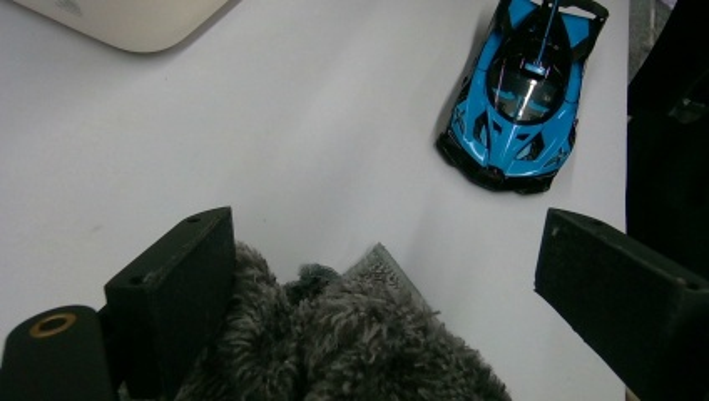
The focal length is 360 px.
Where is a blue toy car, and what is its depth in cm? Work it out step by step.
Pixel: (505, 141)
Edge pixels: (473, 65), (576, 111)
Size in the image = √((576 − 473)² + (111 − 65)²) = 113 px
Actual size ≈ 6.3 cm
Depth = focal length × actual size ÷ size in the image = 360 × 6.3 ÷ 113 = 20.1 cm
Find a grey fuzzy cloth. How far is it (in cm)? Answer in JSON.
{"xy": [333, 336], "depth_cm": 7.8}
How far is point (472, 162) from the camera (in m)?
0.195
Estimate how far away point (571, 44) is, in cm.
22.3
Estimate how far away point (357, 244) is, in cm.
18.3
